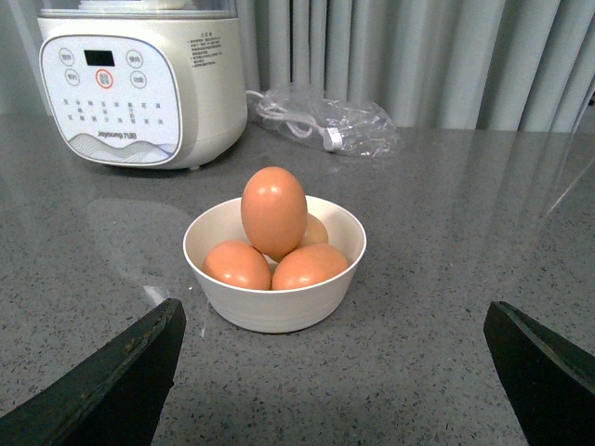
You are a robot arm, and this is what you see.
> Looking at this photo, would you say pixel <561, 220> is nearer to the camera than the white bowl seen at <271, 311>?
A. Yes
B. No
B
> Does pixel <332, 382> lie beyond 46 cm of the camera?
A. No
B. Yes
A
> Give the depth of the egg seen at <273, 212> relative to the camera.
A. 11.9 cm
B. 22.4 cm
B
